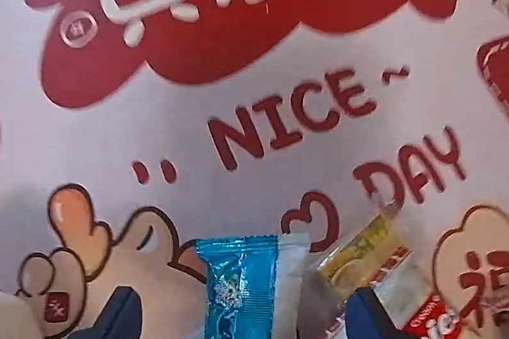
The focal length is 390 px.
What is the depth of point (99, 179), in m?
0.195
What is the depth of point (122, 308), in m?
0.099
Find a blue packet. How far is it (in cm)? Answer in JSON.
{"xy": [241, 325], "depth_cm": 15.3}
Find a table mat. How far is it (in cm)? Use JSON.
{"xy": [177, 146], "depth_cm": 19.8}
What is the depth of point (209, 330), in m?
0.157
